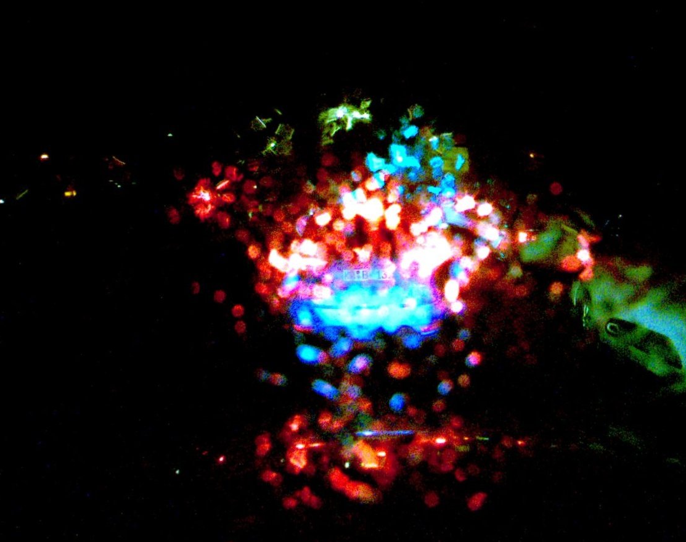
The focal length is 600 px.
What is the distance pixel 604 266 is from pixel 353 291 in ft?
7.66

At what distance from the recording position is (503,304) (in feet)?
29.1

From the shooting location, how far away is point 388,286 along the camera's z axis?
560 cm

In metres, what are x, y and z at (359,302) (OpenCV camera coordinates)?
(0.16, 0.28, 5.64)

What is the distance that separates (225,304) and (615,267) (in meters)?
6.37

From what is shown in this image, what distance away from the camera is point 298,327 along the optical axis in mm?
5691

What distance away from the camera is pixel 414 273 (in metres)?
5.57

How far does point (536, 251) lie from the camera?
10.4 metres

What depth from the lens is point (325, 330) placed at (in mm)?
5672

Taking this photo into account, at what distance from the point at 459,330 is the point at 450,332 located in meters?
0.08

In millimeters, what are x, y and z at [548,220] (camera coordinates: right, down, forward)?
(3674, -877, 10358)

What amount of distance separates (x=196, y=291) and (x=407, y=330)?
6.75m

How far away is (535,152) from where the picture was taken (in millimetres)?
45607

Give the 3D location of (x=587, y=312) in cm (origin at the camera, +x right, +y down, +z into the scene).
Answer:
(247, 42, 593)

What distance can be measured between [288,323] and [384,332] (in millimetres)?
913

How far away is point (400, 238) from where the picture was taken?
18.2ft

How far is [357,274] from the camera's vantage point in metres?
5.63
